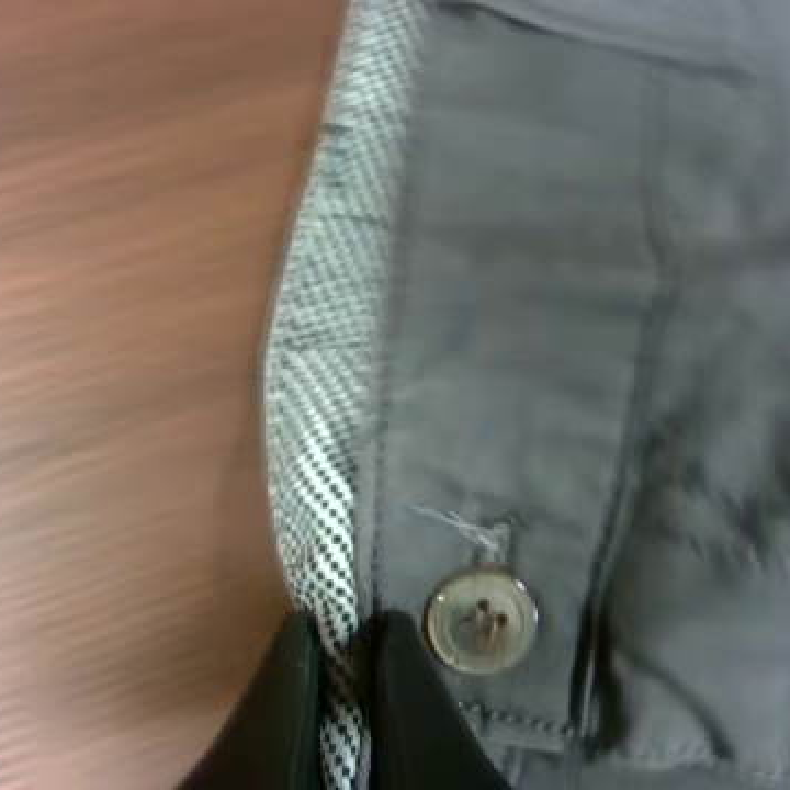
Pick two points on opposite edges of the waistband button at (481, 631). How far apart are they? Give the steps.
True size ≈ 1.7 cm
Edge pixels: (481, 567), (481, 674)
Size in pixels = 674 - 567 = 107 px
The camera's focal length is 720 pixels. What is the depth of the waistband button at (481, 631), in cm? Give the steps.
Depth = focal length · true size / size in pixels = 720 · 1.7 / 107 = 11.4 cm
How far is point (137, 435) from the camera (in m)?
0.10
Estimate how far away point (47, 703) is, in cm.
10.1
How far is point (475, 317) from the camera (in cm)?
12.0
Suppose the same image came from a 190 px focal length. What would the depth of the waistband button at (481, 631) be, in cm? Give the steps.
Depth = focal length · true size / size in pixels = 190 · 1.7 / 107 = 3.0 cm
